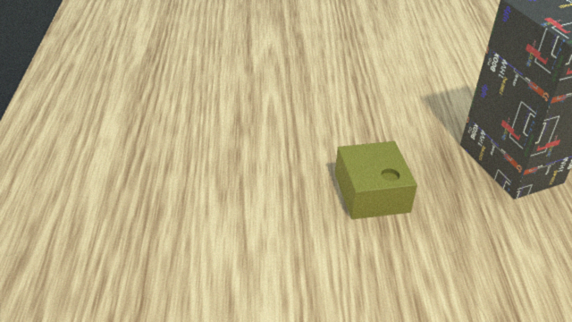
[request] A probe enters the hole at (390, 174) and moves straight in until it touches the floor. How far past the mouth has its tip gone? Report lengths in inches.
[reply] 0.2
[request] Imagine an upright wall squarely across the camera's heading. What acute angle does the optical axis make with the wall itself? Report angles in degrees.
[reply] 49
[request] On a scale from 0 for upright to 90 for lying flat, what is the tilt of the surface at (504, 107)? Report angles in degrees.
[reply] 0
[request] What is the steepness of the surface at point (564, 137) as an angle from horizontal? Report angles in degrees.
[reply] 90
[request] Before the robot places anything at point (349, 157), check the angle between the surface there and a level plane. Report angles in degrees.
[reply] 0
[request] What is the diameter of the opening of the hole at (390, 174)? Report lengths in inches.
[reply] 0.7
